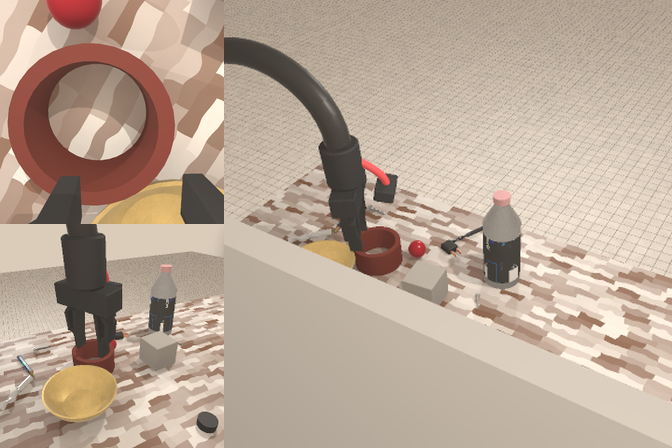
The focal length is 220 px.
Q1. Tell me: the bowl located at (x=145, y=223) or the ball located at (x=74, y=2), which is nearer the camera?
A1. It looks like the ball is nearer.

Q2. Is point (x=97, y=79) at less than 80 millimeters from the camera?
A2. No

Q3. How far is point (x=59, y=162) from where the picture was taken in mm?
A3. Approximately 152 millimeters.

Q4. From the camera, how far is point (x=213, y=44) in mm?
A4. I'd estimate 161 millimeters.

